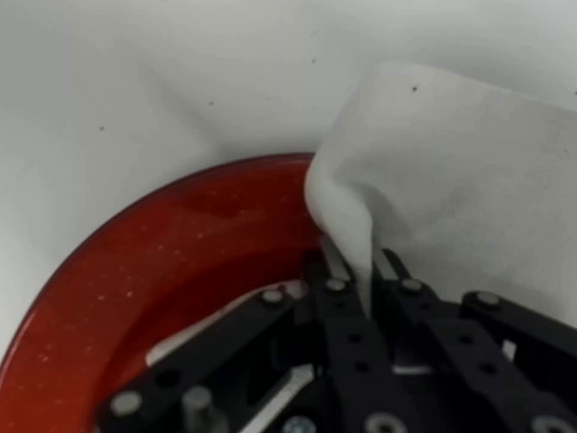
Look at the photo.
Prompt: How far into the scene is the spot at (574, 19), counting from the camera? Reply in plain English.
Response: Around 19.9 cm.

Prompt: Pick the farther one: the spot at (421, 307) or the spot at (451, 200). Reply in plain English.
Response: I think the spot at (451, 200).

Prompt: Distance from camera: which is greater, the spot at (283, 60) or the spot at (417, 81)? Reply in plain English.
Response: Farther: the spot at (283, 60)

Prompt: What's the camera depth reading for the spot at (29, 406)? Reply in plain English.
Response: The camera is 16.3 cm from the spot at (29, 406).

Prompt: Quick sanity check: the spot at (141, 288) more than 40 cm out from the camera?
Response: no

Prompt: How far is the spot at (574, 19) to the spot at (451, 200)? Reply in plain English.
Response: Roughly 10.4 cm.

